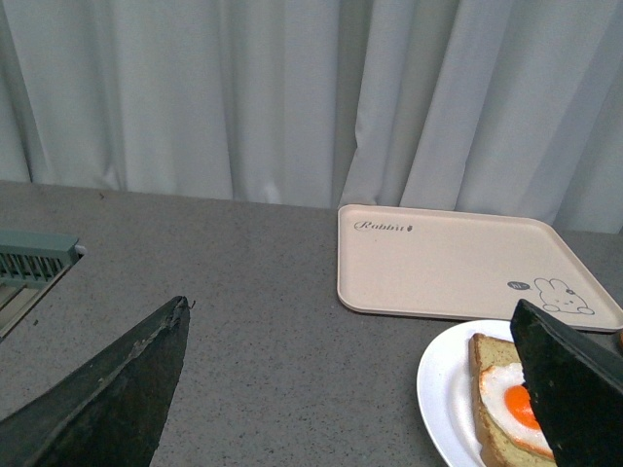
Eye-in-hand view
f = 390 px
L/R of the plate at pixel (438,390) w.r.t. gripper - Right
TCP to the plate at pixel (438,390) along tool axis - 0.173m
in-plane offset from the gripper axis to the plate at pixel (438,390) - Right 0.115m, down 0.244m
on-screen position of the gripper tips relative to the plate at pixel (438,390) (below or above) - Above
